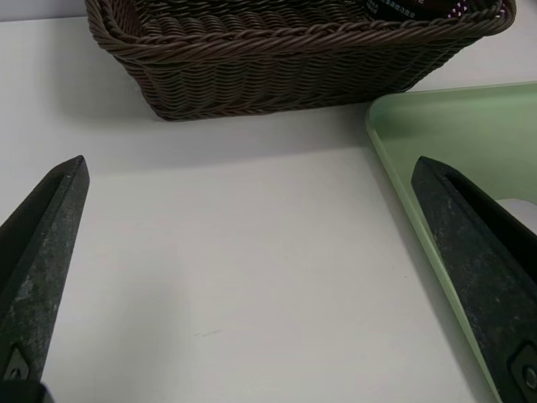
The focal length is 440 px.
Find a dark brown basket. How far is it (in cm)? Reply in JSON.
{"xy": [229, 48], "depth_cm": 26.1}
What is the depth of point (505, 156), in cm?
34.0
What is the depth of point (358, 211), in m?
0.309
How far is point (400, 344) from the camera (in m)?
0.255
